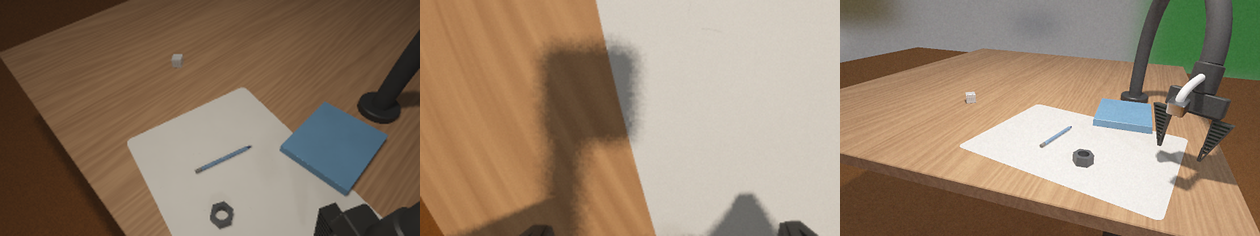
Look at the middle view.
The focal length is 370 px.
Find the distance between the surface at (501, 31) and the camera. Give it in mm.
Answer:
The camera is 139 millimeters from the surface at (501, 31).
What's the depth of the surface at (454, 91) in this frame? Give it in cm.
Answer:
Looks like 14.6 centimeters.
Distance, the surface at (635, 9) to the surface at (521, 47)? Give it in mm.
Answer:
Straight line: 47 millimeters.
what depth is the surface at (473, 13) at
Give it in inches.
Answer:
Around 5.5 inches.
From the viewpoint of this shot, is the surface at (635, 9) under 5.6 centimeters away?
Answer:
No.
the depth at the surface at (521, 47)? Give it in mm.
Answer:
139 millimeters.
